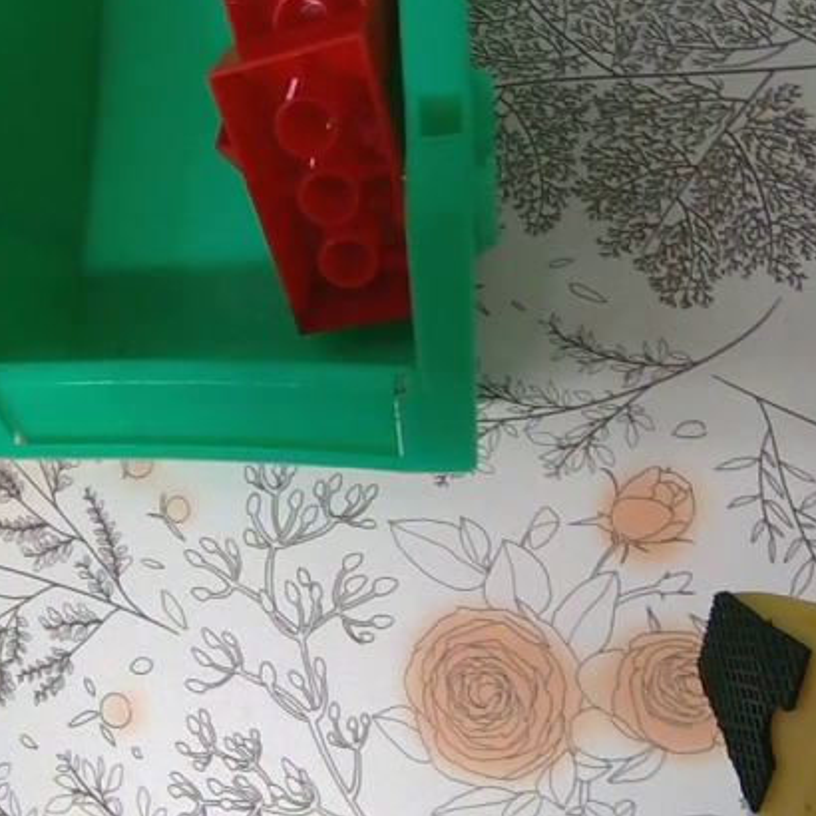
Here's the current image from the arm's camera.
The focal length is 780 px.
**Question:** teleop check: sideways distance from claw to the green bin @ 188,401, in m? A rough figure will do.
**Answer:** 0.03 metres to the left

